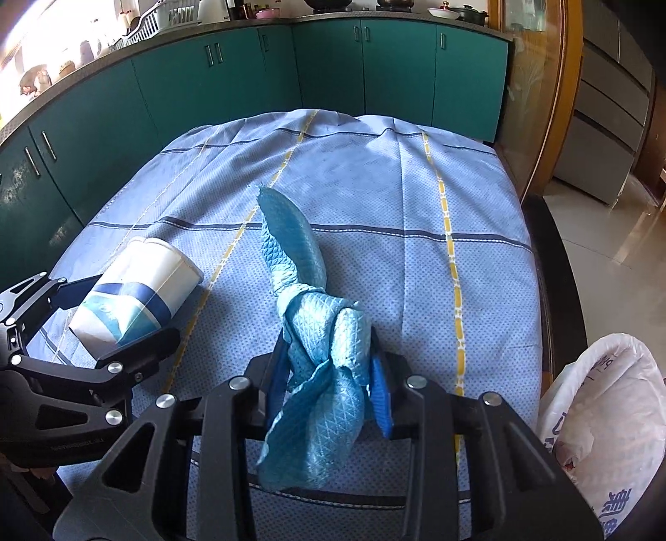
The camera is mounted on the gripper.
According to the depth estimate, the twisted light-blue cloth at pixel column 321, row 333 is 10.1 cm from the camera.
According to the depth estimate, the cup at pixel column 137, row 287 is 11.5 cm from the camera.
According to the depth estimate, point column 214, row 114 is 80.9 cm from the camera.
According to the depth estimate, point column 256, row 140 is 29.9 cm from the camera.
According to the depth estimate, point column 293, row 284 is 12.1 cm from the camera.
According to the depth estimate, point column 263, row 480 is 6.4 cm from the camera.
